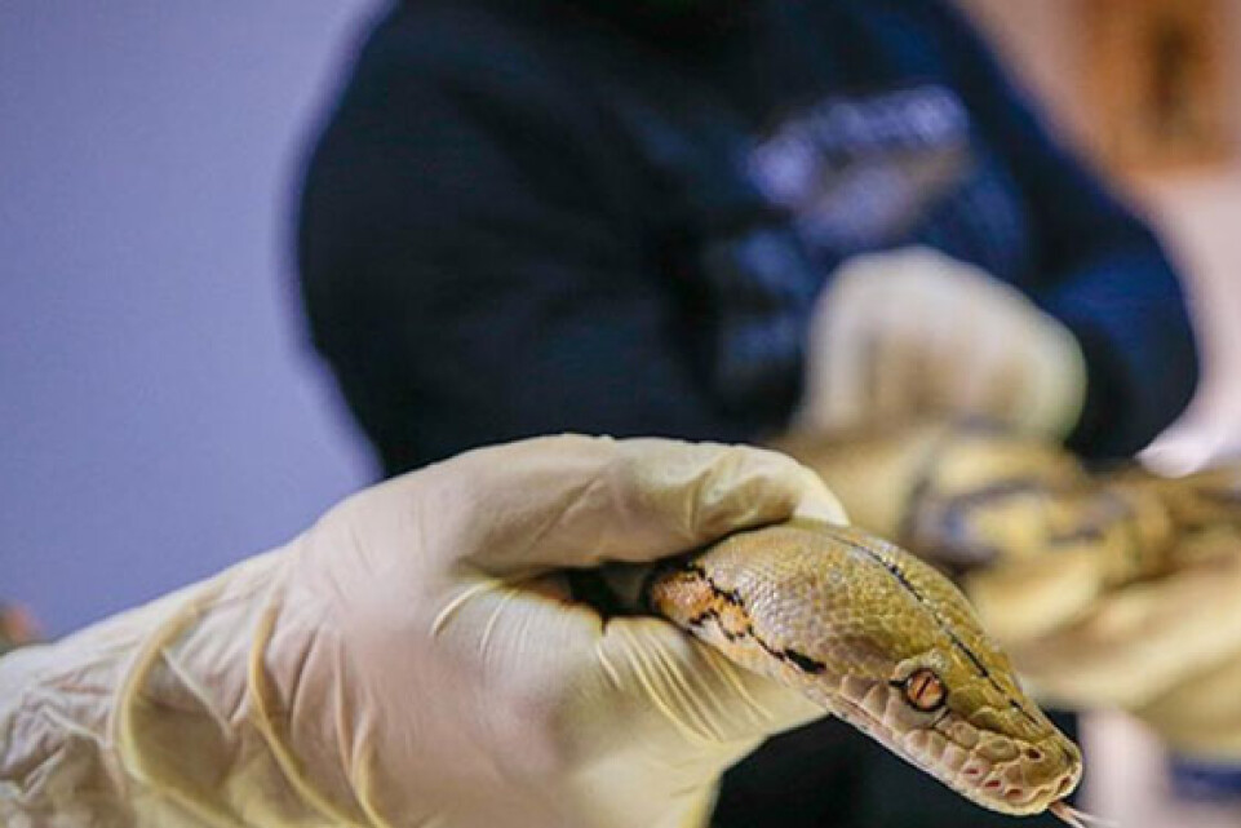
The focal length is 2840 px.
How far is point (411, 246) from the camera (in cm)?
77.3
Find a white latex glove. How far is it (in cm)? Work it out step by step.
Location: (934, 351)
Endpoints: (812, 335), (1084, 367)
Apparent size = sqrt((1084 - 812)^2 + (367 - 335)^2) = 274 px
True size: about 9.5 cm
Depth = focal length * true size / apparent size = 2840 * 9.5 / 274 = 98.5 cm
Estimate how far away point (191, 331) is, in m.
0.803
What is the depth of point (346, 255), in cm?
78.1
